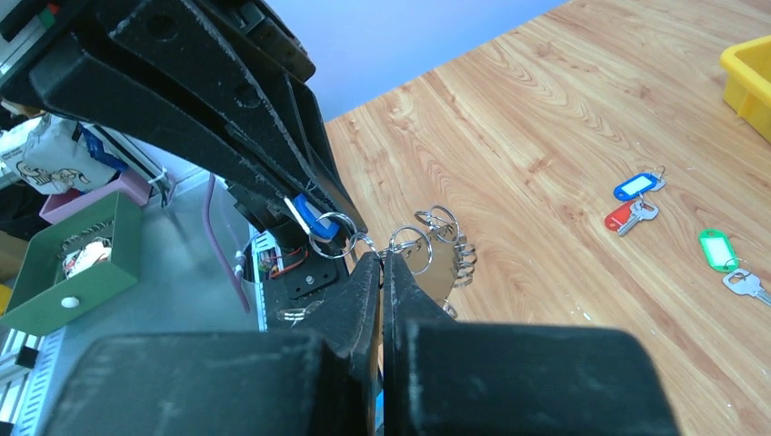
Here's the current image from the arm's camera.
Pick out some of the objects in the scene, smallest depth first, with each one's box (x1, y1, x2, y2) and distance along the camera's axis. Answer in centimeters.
- silver key: [723, 268, 771, 306]; 35.0 cm
- green key tag: [699, 229, 739, 272]; 36.9 cm
- silver key: [617, 200, 659, 236]; 42.2 cm
- red key tag: [605, 200, 636, 231]; 42.5 cm
- green box: [0, 193, 142, 336]; 58.1 cm
- white plastic bag: [0, 114, 116, 194]; 64.4 cm
- pink plastic bin: [39, 170, 151, 224]; 71.9 cm

